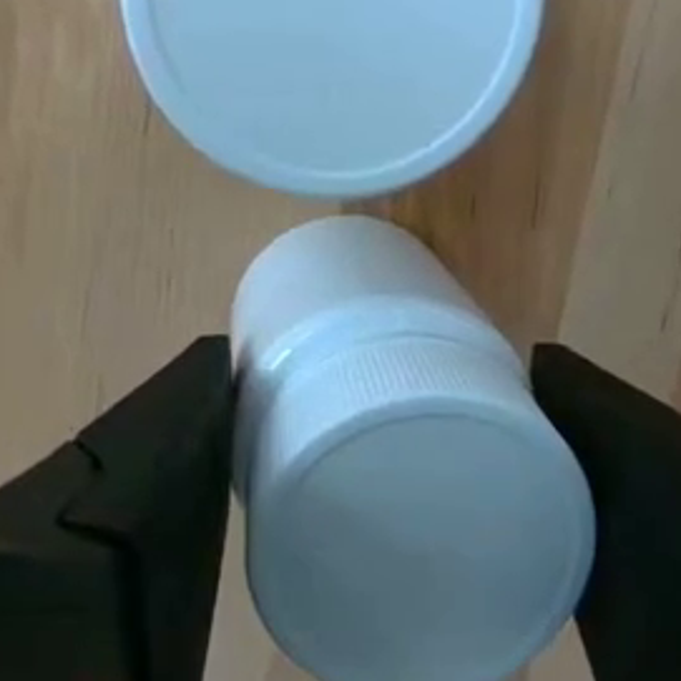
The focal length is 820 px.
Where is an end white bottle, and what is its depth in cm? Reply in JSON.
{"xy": [403, 478], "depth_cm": 7.7}
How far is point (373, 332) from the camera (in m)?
0.088
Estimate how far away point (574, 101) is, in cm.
14.2
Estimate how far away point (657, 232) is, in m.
0.149
